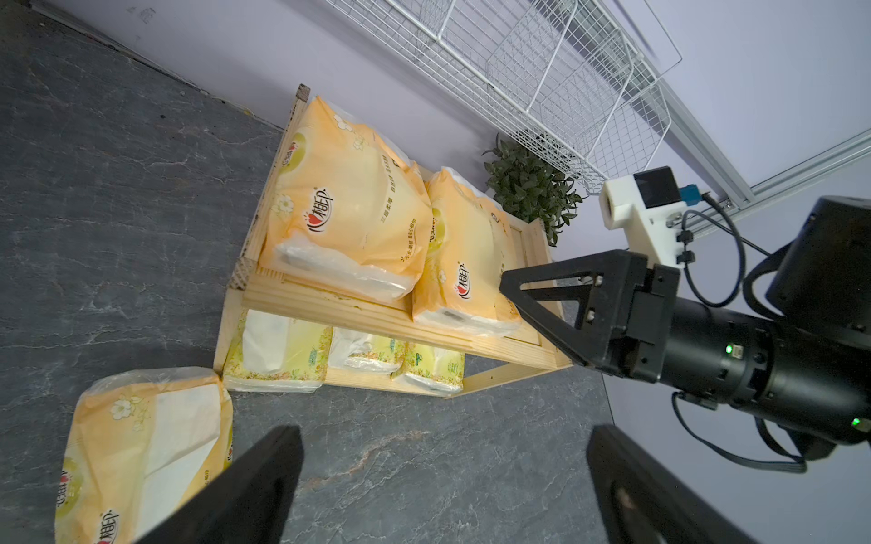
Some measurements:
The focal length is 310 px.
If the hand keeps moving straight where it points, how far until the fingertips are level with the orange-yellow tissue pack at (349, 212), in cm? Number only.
12.9
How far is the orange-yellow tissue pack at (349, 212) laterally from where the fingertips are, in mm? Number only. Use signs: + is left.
57
